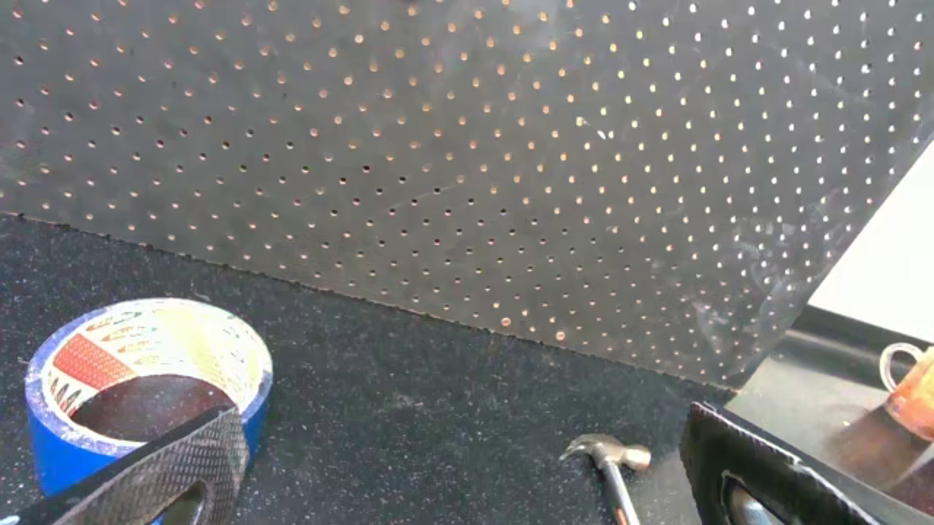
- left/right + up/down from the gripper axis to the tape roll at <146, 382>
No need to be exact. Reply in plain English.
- The in-plane displacement from the gripper axis to the tape roll at <146, 382> amounts to 17 centimetres to the left and 10 centimetres down.
